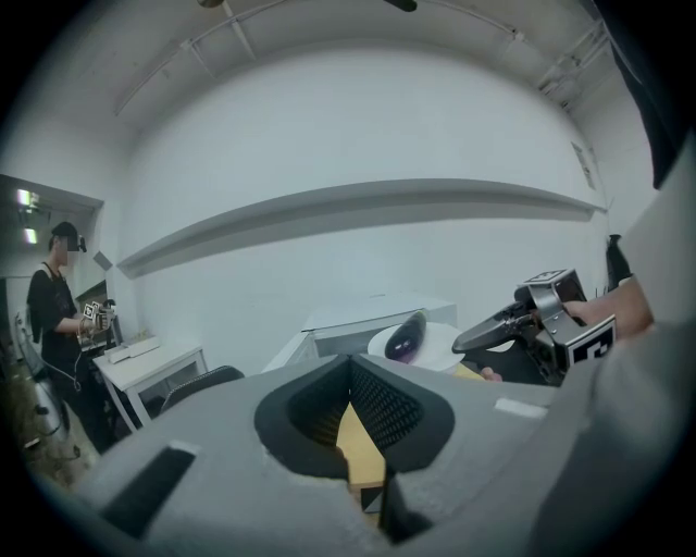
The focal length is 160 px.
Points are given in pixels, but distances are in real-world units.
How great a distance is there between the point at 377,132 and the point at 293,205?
55.4cm

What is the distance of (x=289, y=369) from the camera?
83mm

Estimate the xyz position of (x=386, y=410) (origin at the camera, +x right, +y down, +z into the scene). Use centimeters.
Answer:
(1.8, 6.8, 6.9)

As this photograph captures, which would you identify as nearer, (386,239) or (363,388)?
(363,388)

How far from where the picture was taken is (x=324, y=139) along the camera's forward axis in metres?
0.64

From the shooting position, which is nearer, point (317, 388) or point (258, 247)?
point (317, 388)

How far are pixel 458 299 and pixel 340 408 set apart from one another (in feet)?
3.13

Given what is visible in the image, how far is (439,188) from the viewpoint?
0.76 m

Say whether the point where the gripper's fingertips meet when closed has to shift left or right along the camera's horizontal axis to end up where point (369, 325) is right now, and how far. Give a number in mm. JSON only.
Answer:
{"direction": "right", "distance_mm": 45}

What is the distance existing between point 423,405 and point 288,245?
87.4cm

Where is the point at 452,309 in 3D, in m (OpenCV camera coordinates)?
(0.309, 0.098, 0.443)

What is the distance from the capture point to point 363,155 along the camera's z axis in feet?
2.11

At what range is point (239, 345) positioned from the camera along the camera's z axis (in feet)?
2.70

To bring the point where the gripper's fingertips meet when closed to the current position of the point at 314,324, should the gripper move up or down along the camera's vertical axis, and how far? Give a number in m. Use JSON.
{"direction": "down", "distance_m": 0.086}

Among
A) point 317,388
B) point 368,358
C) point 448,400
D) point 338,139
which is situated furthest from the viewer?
point 338,139

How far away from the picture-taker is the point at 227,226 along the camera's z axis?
32.25 inches

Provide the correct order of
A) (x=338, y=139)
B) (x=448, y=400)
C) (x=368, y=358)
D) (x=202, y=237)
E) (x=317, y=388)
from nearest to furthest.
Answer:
(x=448, y=400) → (x=317, y=388) → (x=368, y=358) → (x=338, y=139) → (x=202, y=237)

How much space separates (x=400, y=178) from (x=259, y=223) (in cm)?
76.0

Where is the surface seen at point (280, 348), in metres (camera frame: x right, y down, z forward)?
(-0.385, 0.395, 0.819)

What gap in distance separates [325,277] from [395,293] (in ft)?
1.19

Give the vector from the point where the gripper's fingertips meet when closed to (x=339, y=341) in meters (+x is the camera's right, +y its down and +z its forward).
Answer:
(-0.051, 0.214, 0.546)

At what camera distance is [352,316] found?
1.654 ft

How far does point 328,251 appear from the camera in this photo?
2.695 ft

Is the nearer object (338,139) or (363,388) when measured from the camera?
(363,388)

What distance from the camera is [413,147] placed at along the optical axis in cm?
63.6

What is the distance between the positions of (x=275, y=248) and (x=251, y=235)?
0.17 m

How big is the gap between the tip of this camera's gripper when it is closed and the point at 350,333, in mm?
346
